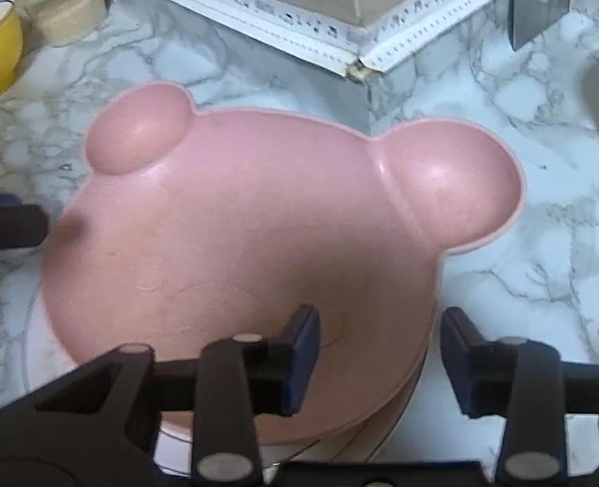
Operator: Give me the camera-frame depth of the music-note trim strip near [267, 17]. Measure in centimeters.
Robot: It's about 34.0 cm away.
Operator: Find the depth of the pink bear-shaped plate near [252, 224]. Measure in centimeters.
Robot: Approximately 26.6 cm.
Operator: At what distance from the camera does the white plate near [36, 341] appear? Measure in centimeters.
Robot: 28.2 cm from the camera.
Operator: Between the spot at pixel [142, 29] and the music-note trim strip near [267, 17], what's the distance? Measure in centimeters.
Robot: About 22.6 cm, straight-line.
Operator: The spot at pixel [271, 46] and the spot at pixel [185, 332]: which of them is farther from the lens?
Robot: The spot at pixel [271, 46] is further.
